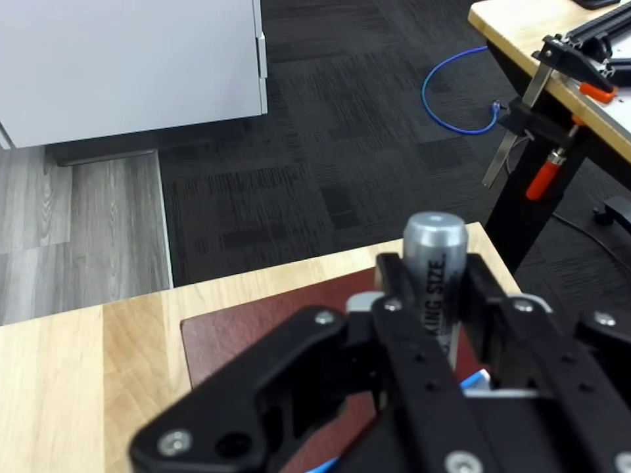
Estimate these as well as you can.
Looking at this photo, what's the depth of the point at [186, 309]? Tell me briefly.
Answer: Looks like 1.2 feet.
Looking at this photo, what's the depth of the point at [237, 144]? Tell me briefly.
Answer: Looks like 5.7 feet.
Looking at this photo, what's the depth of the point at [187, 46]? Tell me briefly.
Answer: Looks like 4.7 feet.
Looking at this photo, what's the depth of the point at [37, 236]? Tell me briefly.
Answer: Looks like 4.9 feet.
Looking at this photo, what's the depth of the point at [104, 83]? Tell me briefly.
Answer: Looks like 4.8 feet.
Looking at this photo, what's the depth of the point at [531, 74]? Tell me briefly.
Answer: Looks like 2.0 feet.
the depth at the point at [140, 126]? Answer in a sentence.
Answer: The camera is 5.3 feet from the point at [140, 126].
